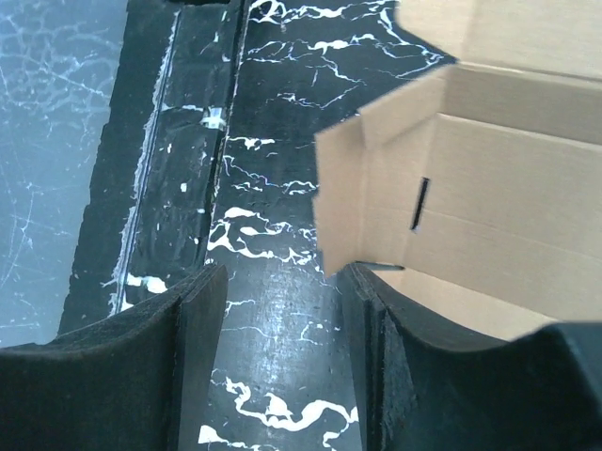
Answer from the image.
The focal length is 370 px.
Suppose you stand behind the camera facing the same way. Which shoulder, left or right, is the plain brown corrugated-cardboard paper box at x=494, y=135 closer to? Right.
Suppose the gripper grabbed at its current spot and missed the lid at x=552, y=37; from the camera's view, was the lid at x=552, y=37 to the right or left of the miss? Right.
